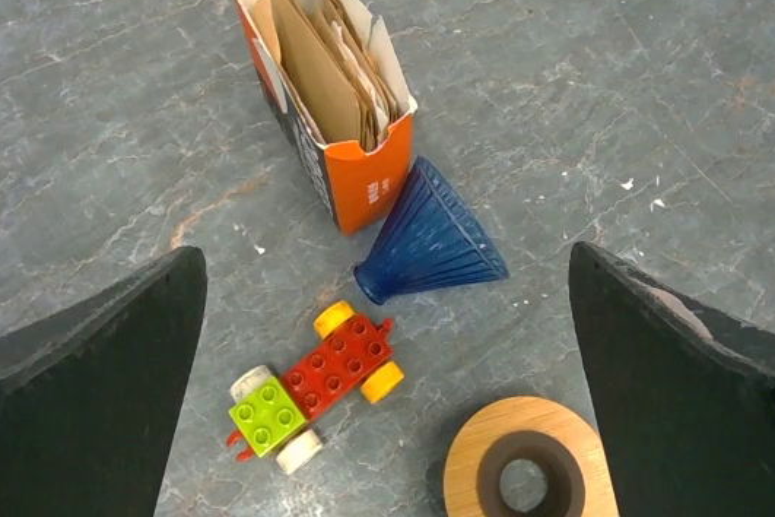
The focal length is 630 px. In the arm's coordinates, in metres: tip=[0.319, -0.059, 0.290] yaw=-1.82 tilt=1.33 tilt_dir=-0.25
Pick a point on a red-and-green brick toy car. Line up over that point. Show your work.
Red-and-green brick toy car: at (285, 400)
Spot straight below the gripper: (392, 398)
Error right in the picture ~ -0.060 m
Error up in the picture ~ -0.006 m
Picture right, in the arm's axes = (cos(yaw), sin(yaw)) = (cos(-1.82), sin(-1.82)) = (-0.247, -0.969)
Picture up, in the arm's axes = (-sin(yaw), cos(yaw)) = (0.969, -0.247)
Move = error right * picture right + error up * picture up = -0.060 * (-0.247, -0.969) + (-0.006) * (0.969, -0.247) = (0.009, 0.060) m
Target = tip + move = (0.319, -0.059) + (0.009, 0.060) = (0.328, 0.001) m
Distance to move = sqrt(0.009**2 + 0.060**2) = 0.061 m
Lined up before moving (within 0.02 m)? 0.061 >= 0.02, so no
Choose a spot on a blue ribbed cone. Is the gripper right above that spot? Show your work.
Blue ribbed cone: at (431, 251)
Spot straight below the gripper: (392, 398)
Error right in the picture ~ 0.024 m
Error up in the picture ~ 0.076 m
Picture right, in the arm's axes = (cos(yaw), sin(yaw)) = (cos(-1.82), sin(-1.82)) = (-0.247, -0.969)
Picture up, in the arm's axes = (-sin(yaw), cos(yaw)) = (0.969, -0.247)
Move = error right * picture right + error up * picture up = 0.024 * (-0.247, -0.969) + 0.076 * (0.969, -0.247) = (0.068, -0.042) m
Target = tip + move = (0.319, -0.059) + (0.068, -0.042) = (0.387, -0.101) m
Distance to move = sqrt(0.068**2 + (-0.042)**2) = 0.080 m
Lined up (within 0.02 m)? 0.080 >= 0.02, so no
